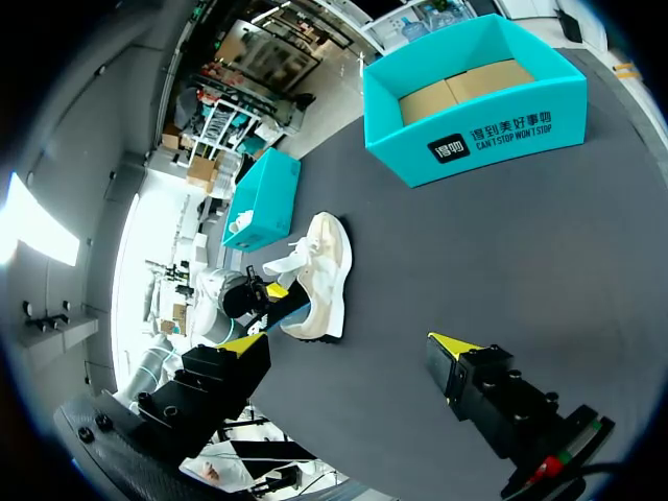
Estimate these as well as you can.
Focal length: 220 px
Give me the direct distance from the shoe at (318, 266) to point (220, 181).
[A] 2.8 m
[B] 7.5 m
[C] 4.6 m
[A] 2.8 m
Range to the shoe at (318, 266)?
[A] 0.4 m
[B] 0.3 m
[A] 0.4 m
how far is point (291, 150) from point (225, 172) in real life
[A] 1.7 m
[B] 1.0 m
[B] 1.0 m
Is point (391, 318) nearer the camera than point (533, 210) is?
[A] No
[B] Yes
[A] No
